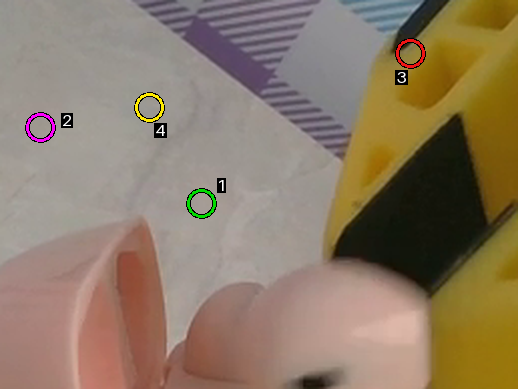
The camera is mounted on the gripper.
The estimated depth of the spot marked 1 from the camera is 51.3 cm.
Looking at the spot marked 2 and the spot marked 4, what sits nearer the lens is the spot marked 2.
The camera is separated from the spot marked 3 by 10.5 cm.
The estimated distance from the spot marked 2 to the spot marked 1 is 11.1 cm.
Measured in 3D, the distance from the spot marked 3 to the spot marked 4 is 46.7 cm.
